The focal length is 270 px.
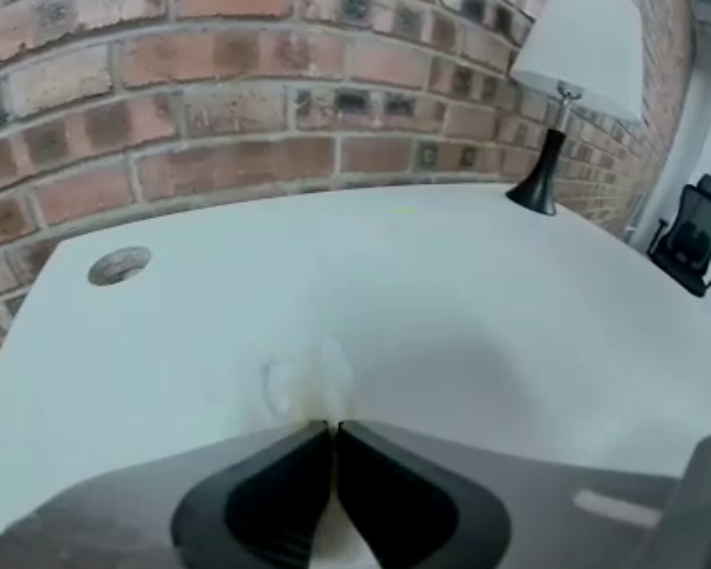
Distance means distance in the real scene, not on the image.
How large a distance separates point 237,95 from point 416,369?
0.996 feet

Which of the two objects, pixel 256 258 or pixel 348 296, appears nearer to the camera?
pixel 348 296

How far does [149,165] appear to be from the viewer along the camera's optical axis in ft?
0.740

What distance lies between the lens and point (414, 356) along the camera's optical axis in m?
0.156

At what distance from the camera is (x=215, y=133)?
9.64 inches

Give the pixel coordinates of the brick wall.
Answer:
(192,34)

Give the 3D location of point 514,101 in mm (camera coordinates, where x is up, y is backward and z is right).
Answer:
(341, -420, 305)

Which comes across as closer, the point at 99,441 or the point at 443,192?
the point at 99,441

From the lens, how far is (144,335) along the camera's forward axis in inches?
5.40

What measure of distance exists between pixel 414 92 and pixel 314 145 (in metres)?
0.164

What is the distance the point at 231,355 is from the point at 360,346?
0.075 meters

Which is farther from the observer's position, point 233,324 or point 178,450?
point 233,324

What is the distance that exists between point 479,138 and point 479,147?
0.71 inches

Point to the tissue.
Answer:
(314, 378)

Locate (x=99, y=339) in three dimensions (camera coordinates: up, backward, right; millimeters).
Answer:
(-35, -127, -162)

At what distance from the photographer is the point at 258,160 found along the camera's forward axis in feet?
0.942

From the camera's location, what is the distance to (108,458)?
0.263 feet

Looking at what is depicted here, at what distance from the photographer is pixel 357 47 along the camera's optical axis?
258 mm

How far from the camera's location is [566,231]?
0.371 m
